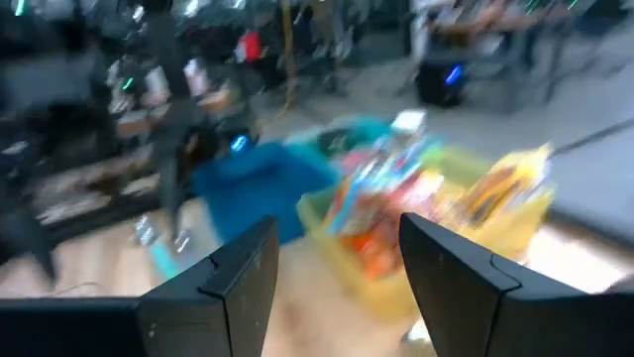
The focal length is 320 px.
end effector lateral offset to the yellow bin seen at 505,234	right: 7.7 inches
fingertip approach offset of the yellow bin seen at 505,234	8.1 inches
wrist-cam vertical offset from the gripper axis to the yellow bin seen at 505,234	down: 4.9 inches
